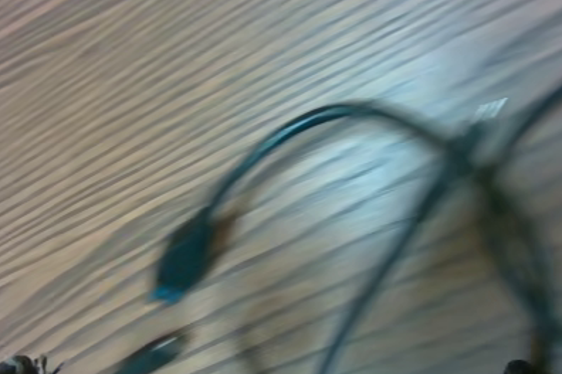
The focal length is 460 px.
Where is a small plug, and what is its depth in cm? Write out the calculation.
Pixel: (185, 261)
Edges: (167, 302), (205, 215)
Apparent size = √((205 − 167)² + (302 − 215)²) = 95 px
Physical size ≈ 3.9 cm
Distance from the camera = focal length × physical size / apparent size = 460 × 3.9 / 95 = 18.9 cm
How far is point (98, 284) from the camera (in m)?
0.195
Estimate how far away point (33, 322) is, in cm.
20.8
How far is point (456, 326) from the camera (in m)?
0.149
